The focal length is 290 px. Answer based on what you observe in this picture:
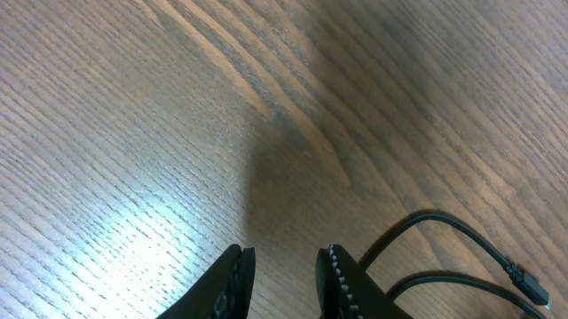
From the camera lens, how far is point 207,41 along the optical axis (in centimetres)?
15.9

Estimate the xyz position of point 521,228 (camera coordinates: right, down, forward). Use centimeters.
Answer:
(15.6, 4.5, 18.9)

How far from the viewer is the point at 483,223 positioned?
18.5 cm

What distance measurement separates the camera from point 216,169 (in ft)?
0.522

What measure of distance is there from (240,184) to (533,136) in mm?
196

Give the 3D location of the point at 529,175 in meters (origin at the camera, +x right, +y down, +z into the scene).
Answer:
(0.162, 0.011, 0.190)

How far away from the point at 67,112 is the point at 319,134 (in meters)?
0.135

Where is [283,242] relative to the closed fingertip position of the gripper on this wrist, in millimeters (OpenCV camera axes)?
(-1, 13, 69)

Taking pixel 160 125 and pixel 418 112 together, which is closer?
pixel 160 125

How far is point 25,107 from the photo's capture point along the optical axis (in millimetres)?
145

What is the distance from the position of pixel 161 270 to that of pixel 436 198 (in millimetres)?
167

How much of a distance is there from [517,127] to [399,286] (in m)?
0.131

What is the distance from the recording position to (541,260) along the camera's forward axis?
7.52 inches

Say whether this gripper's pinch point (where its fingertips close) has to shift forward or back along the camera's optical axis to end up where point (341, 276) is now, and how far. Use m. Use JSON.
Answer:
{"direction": "back", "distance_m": 0.017}

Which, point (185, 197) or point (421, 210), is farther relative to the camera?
point (421, 210)

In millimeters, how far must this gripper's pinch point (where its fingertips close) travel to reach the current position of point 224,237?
73

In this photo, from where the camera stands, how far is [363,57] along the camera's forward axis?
0.173 m

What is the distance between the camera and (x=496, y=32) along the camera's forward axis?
0.187 metres

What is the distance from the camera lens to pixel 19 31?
5.69 inches

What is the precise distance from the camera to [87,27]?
0.491 feet

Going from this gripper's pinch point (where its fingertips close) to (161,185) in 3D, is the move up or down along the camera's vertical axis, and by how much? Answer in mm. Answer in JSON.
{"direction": "up", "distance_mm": 20}

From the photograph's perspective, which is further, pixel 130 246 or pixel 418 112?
pixel 418 112

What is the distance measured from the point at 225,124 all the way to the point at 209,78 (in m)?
0.027

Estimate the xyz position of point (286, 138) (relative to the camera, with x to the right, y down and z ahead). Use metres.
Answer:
(0.000, -0.012, 0.165)
